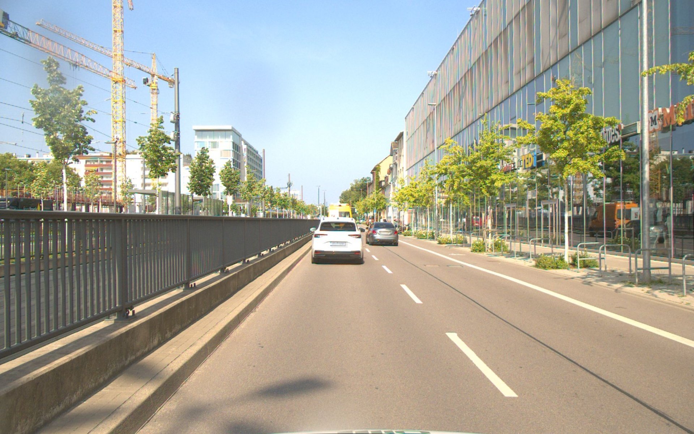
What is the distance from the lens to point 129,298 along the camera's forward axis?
5.78m

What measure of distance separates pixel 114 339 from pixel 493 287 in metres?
10.4

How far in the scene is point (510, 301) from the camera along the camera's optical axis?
37.5 ft

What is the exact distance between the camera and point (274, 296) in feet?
38.3

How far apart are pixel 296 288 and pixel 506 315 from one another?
5.12 metres

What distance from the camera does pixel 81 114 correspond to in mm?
18987

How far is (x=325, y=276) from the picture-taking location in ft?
52.2

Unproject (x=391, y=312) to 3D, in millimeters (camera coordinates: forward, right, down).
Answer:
(9649, 640, 1556)

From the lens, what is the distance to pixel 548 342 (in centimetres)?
757

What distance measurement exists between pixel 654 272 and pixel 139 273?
50.3 ft

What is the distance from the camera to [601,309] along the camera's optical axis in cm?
1058

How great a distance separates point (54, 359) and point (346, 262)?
17.3 m

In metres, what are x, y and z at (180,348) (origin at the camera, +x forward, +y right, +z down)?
(6.12, -1.81, 1.35)

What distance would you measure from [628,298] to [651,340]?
4.78 meters

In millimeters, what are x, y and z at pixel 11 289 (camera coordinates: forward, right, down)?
(3768, -2201, 469)

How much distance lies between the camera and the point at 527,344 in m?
7.38

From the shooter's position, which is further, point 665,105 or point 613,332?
point 665,105

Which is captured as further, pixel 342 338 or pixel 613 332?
pixel 613 332

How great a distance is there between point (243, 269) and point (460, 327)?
502 centimetres

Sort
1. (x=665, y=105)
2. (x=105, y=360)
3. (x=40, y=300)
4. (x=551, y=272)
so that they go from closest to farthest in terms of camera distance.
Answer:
(x=40, y=300) → (x=105, y=360) → (x=551, y=272) → (x=665, y=105)

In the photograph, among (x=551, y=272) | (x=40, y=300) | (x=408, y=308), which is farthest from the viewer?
(x=551, y=272)

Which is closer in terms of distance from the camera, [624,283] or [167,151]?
[624,283]

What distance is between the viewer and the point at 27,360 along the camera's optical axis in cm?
413
